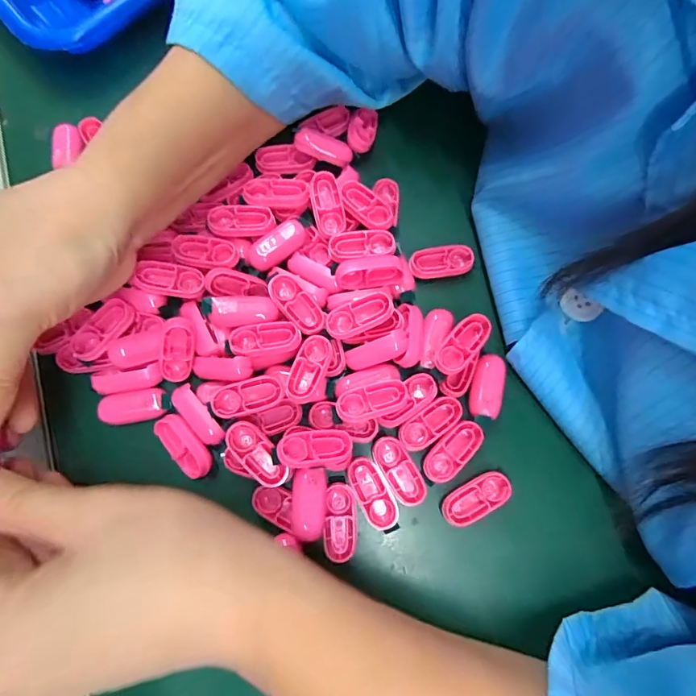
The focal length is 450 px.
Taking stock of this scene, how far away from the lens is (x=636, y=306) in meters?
0.177

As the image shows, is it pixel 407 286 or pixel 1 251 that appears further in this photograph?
pixel 407 286

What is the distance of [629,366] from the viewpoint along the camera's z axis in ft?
0.630

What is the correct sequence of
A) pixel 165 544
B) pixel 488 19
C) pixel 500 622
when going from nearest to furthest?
pixel 165 544
pixel 488 19
pixel 500 622

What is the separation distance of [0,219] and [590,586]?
28.8 cm

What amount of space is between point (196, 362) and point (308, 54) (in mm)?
157

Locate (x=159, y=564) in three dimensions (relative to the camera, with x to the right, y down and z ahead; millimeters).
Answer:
(-59, 68, 141)

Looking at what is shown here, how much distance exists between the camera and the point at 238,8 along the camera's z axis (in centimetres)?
19.8

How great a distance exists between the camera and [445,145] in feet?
0.885

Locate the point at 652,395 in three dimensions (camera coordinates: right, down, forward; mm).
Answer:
(125, 19, 184)

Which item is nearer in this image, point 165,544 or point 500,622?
point 165,544

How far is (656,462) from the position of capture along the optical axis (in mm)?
182

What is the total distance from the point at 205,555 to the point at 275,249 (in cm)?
14.5

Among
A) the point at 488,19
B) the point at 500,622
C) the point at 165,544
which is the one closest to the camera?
the point at 165,544

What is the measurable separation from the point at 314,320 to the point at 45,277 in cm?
11.1

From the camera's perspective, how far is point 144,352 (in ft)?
0.720

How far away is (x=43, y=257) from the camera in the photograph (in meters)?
0.165

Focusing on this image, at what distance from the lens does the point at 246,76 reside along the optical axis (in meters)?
0.208

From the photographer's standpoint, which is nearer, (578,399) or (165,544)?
(165,544)

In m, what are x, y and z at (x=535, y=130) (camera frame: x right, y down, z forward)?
(0.089, -0.104, 0.215)

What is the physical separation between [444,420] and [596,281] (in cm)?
9.2

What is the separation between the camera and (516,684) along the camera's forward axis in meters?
0.159

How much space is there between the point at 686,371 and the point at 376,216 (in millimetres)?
155
